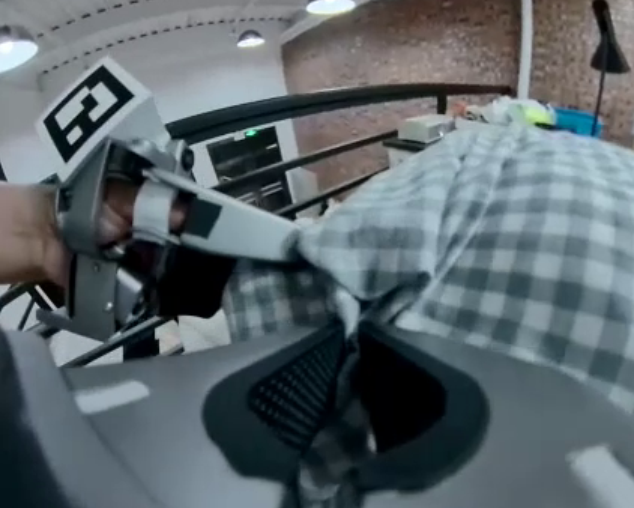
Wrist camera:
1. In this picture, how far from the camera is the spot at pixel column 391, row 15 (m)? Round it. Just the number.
2.1
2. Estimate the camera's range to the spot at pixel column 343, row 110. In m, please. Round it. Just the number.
4.0
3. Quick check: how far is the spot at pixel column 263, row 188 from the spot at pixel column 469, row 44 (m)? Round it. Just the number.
5.5
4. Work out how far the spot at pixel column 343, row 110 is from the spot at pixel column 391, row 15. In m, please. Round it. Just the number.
2.1
